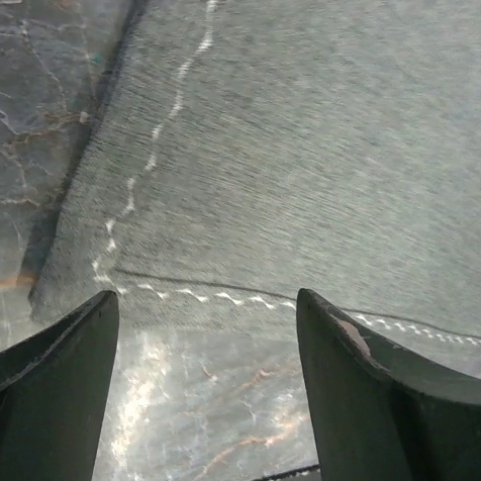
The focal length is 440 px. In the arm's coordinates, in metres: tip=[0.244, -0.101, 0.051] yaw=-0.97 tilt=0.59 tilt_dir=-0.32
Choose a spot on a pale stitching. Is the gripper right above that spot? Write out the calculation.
Pale stitching: at (256, 300)
Where the gripper would land: (157, 241)
Offset right in the image ≈ 0.053 m
Offset up in the image ≈ -0.052 m
Image right, in the arm's axes = (cos(yaw), sin(yaw)) = (cos(-0.97), sin(-0.97)) = (0.565, -0.825)
Image up, in the arm's axes = (-sin(yaw), cos(yaw)) = (0.825, 0.565)
Move = offset right * image right + offset up * image up = 0.053 * (0.565, -0.825) + (-0.052) * (0.825, 0.565) = (-0.013, -0.073) m
Goal = tip + move = (0.244, -0.101) + (-0.013, -0.073) = (0.231, -0.174) m
Length of the move = sqrt((-0.013)^2 + (-0.073)^2) = 0.074 m
Lined up (within 0.02 m)? 0.074 >= 0.02, so no
